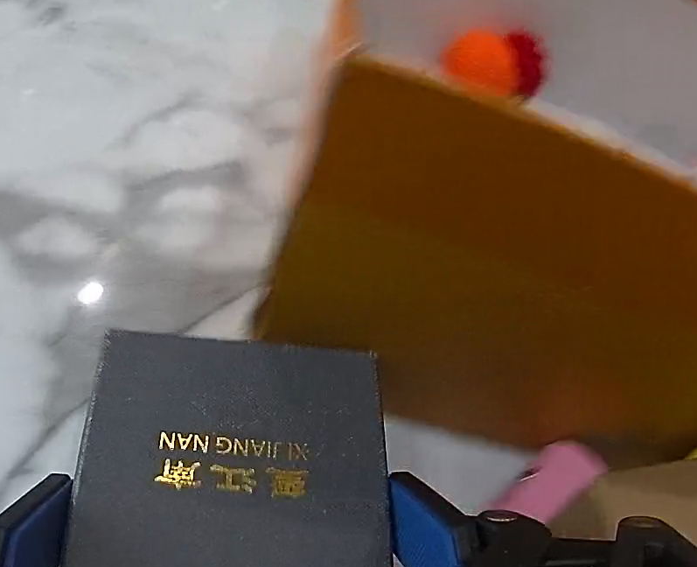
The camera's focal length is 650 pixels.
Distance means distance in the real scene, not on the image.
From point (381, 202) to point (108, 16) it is 247 mm.
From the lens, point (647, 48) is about 308 mm away.
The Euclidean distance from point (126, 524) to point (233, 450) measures 26 mm.
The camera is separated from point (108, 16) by 308 mm.
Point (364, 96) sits 119 mm from the camera.
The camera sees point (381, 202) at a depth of 138 mm.
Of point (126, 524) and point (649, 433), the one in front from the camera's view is point (126, 524).
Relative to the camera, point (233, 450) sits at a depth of 126 mm.
